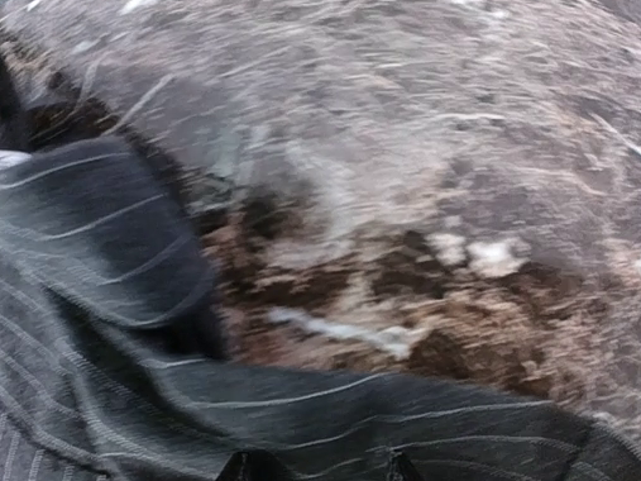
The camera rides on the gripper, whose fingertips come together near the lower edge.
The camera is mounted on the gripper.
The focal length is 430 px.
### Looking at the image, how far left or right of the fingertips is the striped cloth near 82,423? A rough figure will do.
7 centimetres left

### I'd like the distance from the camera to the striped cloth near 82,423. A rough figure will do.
11 centimetres

